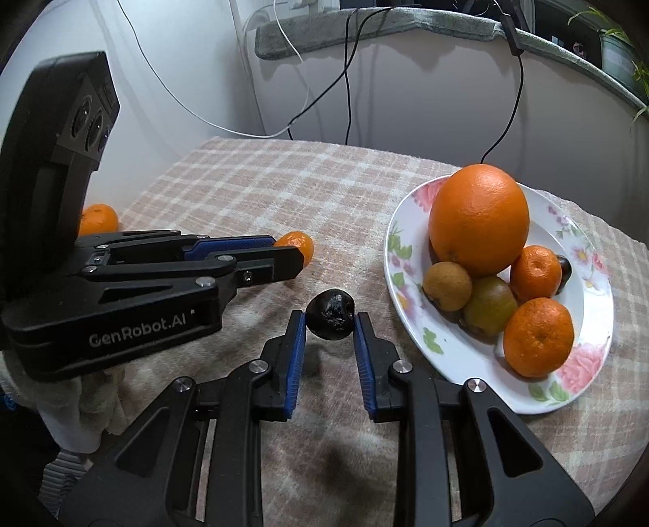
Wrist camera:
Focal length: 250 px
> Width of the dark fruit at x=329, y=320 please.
about 2.4 cm
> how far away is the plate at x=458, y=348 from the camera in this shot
about 10.4 cm
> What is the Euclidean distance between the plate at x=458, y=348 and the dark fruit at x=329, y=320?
about 6.5 cm
